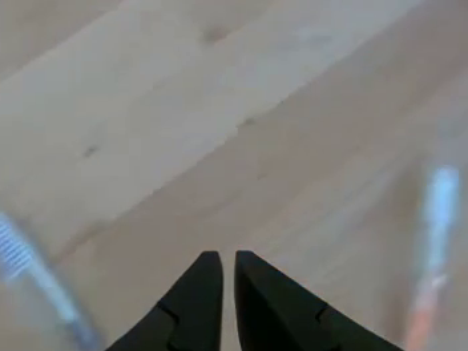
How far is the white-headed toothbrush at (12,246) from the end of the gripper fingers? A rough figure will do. 15 centimeters
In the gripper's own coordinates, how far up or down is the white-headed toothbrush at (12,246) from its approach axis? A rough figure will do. down 5 centimeters
